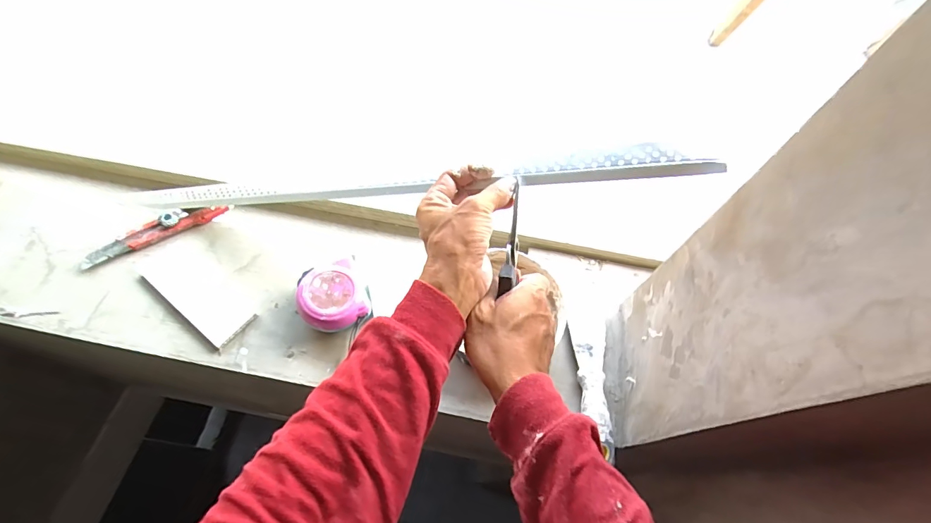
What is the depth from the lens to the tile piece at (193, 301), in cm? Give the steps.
Edges: (153, 254), (235, 336)
Physical size parallel to the image plane: about 13.9 cm
Apparent size = sqrt((235 - 153)^2 + (336 - 254)^2) = 116 px
Focal length: about 420 px
Depth = focal length * physical size / apparent size = 420 * 13.9 / 116 = 50.3 cm
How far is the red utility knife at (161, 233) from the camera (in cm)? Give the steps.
Edges: (78, 267), (230, 207)
Physical size parallel to the image plane: about 20.8 cm
Apparent size = sqrt((230 - 78)^2 + (267 - 207)^2) = 163 px
Depth = focal length * physical size / apparent size = 420 * 20.8 / 163 = 53.6 cm
